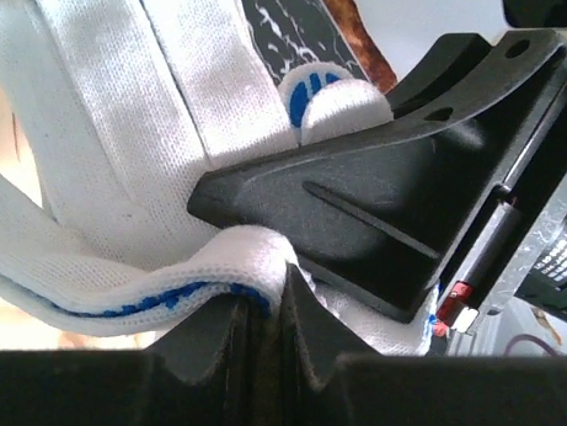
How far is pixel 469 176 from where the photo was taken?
15.5cm

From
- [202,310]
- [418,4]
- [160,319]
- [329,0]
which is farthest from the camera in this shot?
[329,0]

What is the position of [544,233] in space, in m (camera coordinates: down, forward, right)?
(0.006, 0.152, 0.082)

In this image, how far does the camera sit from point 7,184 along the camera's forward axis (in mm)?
150

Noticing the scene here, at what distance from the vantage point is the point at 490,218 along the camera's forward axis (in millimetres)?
151

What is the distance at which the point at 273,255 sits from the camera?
122 millimetres

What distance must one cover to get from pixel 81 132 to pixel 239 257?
0.064 m

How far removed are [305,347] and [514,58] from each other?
0.392 feet

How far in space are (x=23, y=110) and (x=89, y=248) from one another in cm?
4.5

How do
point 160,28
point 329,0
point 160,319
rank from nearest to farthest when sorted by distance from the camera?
point 160,319 → point 160,28 → point 329,0

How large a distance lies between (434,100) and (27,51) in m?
0.124

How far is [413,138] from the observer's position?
5.72 inches

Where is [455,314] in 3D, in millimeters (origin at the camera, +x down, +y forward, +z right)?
(32, 154, 54)

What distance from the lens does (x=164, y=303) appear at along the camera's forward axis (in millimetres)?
120

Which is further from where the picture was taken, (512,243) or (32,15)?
(512,243)

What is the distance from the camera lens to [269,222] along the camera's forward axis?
14.7cm

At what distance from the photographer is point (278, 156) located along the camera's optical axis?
146 millimetres

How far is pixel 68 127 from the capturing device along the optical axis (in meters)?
0.138

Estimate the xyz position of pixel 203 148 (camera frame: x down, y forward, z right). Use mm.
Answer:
(-19, 143, -24)

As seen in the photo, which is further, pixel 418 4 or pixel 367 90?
pixel 418 4

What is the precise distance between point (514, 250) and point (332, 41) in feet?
1.223

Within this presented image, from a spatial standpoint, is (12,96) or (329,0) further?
(329,0)

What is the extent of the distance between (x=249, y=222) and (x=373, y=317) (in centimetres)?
5.1
